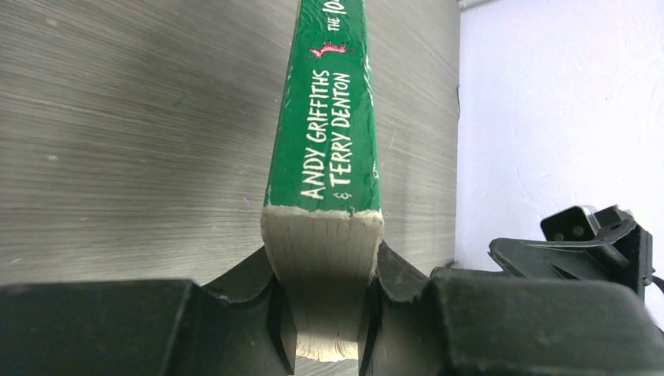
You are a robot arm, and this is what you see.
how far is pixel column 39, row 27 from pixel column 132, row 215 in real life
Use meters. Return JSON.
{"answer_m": 0.106}
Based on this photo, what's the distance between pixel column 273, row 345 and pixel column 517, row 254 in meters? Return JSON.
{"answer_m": 0.164}
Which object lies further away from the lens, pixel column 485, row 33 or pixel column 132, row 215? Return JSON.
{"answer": "pixel column 485, row 33"}
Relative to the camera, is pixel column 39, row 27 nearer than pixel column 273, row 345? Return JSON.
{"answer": false}
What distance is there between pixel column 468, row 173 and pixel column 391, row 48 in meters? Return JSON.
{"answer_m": 0.294}
